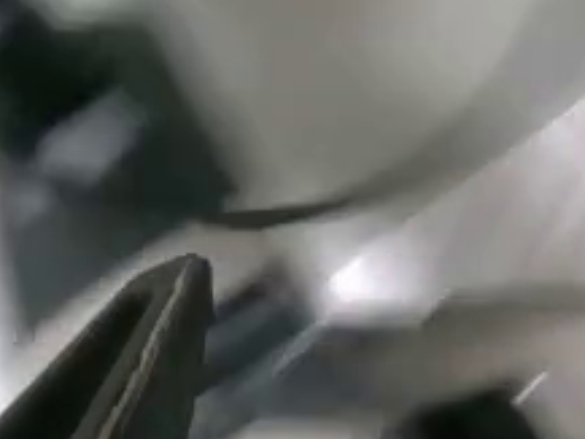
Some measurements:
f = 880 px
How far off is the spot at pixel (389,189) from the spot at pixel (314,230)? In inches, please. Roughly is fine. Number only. 4
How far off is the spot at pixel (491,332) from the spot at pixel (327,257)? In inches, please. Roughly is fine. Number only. 12
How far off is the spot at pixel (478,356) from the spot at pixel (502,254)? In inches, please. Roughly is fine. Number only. 9
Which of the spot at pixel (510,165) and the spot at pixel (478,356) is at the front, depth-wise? spot at pixel (478,356)
